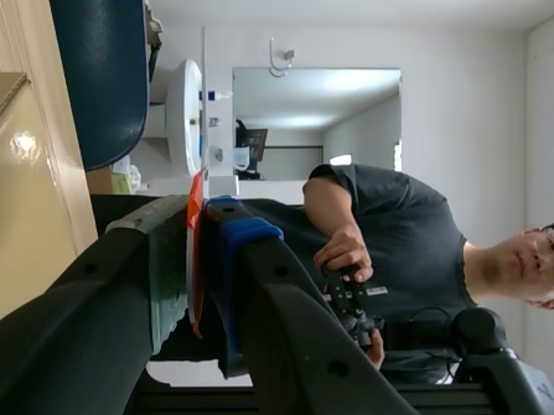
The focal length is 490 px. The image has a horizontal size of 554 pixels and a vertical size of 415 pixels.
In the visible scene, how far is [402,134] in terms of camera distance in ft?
8.803

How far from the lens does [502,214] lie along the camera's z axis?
274.3cm

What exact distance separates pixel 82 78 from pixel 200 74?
204.0cm

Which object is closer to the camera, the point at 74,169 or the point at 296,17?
the point at 74,169

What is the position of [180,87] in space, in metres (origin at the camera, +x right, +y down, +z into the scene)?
(-0.480, -0.596, 2.373)

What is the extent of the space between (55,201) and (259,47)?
8.452 ft

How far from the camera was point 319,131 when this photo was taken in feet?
10.649

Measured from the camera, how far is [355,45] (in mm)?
2629

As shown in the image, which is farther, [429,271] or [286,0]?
[286,0]

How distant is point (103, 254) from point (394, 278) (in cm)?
109.1

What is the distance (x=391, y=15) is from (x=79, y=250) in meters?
2.302

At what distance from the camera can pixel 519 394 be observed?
842 millimetres

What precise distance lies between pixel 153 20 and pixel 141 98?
6.454 ft

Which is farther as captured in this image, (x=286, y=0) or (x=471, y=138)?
(x=471, y=138)

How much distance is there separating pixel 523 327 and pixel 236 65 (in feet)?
7.081

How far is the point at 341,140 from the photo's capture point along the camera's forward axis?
3.247 m

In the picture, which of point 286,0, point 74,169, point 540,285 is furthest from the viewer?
point 286,0

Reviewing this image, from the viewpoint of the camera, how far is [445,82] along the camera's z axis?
2665 mm

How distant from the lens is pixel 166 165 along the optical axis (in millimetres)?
2561

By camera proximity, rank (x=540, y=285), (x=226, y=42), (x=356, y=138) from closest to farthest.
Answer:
(x=540, y=285) < (x=226, y=42) < (x=356, y=138)

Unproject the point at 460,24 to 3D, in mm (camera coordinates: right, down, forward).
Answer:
(952, -956, 2556)

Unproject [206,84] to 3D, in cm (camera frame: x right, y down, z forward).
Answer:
(-38.9, -67.3, 263.4)

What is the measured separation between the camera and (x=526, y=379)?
2.817ft
